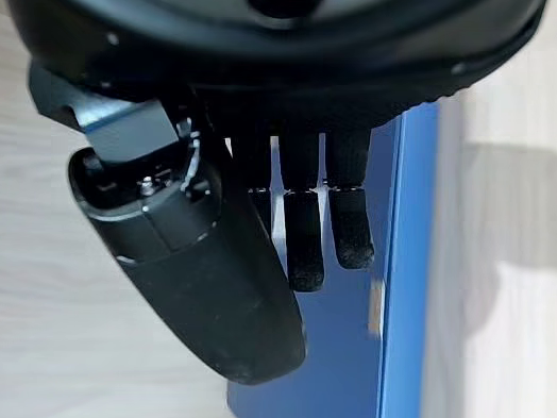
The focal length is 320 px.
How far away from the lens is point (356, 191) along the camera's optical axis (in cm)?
13.6

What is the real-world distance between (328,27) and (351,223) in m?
0.10

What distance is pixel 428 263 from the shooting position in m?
0.19

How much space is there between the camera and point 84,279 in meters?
0.32

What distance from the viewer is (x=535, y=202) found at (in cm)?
15.7

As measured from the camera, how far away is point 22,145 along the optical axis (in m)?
0.31

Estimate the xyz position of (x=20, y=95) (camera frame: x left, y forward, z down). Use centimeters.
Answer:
(26.2, 31.1, -11.6)

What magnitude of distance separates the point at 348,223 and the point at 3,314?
1.109ft

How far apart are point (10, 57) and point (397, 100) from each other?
404 millimetres

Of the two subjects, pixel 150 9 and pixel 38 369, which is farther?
pixel 38 369

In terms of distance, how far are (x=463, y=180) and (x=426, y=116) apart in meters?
0.04

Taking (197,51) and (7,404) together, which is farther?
(7,404)

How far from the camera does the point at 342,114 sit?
0.08m

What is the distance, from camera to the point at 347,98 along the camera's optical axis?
0.07 meters

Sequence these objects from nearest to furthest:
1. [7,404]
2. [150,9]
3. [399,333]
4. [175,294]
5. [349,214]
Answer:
[150,9] → [175,294] → [349,214] → [399,333] → [7,404]

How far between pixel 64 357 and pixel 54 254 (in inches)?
4.09

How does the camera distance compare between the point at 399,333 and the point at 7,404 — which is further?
the point at 7,404

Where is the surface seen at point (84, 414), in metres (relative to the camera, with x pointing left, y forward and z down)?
(0.198, 0.311, 0.210)

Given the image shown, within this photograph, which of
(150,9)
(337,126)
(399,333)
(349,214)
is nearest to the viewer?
(150,9)

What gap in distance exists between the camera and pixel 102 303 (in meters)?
0.33

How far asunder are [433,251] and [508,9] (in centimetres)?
16.1

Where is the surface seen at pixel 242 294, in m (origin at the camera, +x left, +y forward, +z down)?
(0.007, 0.066, 0.018)

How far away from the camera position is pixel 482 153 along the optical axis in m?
0.18
